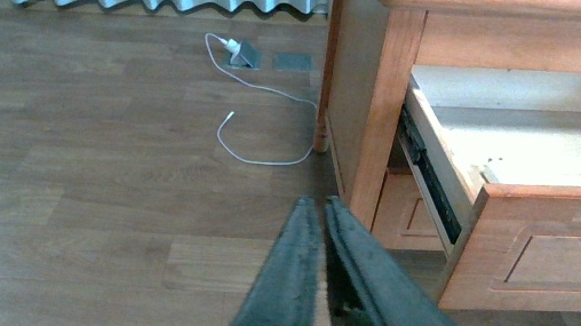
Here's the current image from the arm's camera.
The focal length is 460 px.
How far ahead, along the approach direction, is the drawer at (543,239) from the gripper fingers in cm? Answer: 18.0
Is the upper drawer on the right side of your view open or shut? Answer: Open
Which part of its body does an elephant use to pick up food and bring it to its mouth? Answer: An elephant uses its trunk to pick up food and bring it to its mouth.
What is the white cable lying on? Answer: A wood-plank floor
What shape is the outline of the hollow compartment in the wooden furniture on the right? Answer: Rectangular
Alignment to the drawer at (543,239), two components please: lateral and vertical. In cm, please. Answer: 20.3 right, 18.5 down
